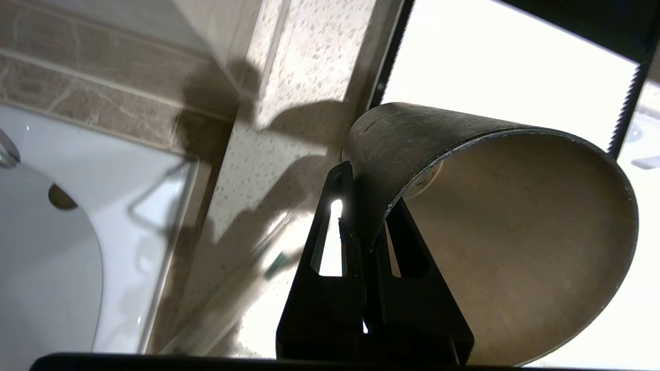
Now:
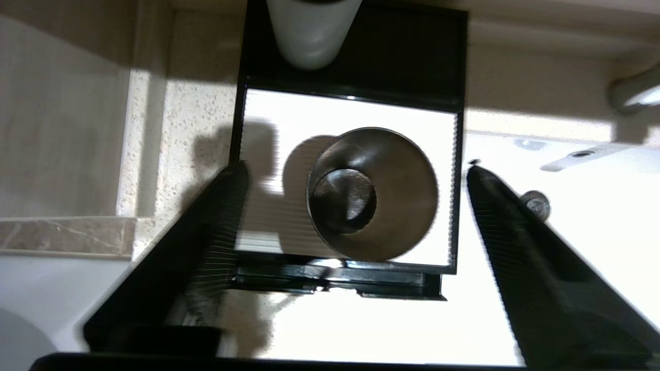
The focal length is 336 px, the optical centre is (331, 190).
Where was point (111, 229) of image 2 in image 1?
[165, 119]
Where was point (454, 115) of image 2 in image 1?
[636, 66]
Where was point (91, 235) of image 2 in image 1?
[142, 120]
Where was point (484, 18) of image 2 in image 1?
out of view
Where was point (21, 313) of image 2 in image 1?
[62, 183]
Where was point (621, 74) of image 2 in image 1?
out of view
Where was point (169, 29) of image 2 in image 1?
out of view
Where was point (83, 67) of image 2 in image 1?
out of view
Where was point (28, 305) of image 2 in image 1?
[70, 177]
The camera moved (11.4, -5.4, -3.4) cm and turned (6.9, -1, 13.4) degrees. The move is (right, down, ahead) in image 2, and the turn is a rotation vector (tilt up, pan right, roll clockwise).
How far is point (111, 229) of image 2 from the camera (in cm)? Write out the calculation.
Match in image 1: (165, 119)
Lens distortion: small
Corrected for the turn = (165, 119) rotated by (-6.9, 1, -13.4) degrees = (167, 199)
Disparity in x = 167 − 111 = 56 px
Pixels from centre = 167 − 331 = -164 px
Depth = (focal length × move right − pixels from centre × move ahead) / disparity = (336 × 11.4 − (-164) × (-3.4)) / 56 = (3830.4 − 557.6) / 56 = 3272.8 / 56 = 58.4 cm
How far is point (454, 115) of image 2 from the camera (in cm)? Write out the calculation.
Match in image 1: (636, 66)
Lens distortion: small
Corrected for the turn = (636, 66) rotated by (-6.9, 1, -13.4) degrees = (600, 44)
Disparity in x = 600 − 454 = 146 px
Pixels from centre = 600 − 331 = 269 px
Depth = (focal length × move right − pixels from centre × move ahead) / disparity = (336 × 11.4 − 269 × (-3.4)) / 146 = (3830.4 − (-914.6)) / 146 = 4745 / 146 = 32.5 cm
